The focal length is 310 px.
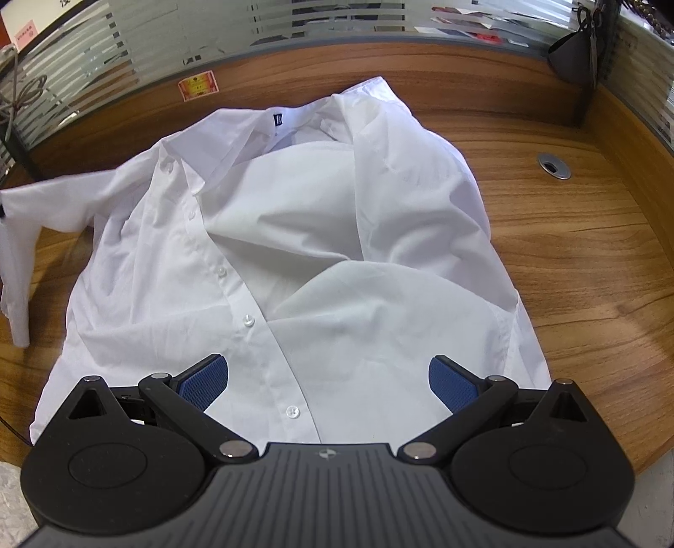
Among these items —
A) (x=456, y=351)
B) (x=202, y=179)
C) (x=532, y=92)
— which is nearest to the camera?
(x=456, y=351)

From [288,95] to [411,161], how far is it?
30.6 cm

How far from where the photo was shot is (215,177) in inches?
12.48

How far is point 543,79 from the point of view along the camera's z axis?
1.265 feet

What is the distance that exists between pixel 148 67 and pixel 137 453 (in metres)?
0.53

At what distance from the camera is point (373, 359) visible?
0.23m

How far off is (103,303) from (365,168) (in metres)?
0.31

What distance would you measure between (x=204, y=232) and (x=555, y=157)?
21.28 inches

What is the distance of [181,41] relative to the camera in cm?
32.5

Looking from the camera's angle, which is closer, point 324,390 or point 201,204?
point 324,390

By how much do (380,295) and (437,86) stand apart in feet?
1.36

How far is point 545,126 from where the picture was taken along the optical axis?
0.44 meters

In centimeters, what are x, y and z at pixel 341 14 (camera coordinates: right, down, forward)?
(2.2, -38.4, 32.8)

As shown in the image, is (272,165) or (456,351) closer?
(456,351)

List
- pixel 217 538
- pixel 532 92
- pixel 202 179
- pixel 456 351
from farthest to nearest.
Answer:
pixel 532 92, pixel 202 179, pixel 456 351, pixel 217 538

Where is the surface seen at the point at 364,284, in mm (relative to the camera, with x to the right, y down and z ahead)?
(31, 4, 250)

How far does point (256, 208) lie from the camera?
0.28 meters

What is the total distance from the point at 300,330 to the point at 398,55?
434 mm

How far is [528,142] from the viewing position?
41.0 cm

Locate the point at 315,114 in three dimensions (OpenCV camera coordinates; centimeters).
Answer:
(-1.6, -25.1, 42.5)

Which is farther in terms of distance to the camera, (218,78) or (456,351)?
(218,78)

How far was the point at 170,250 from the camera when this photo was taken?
0.32 metres

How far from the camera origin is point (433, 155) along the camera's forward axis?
23.9cm
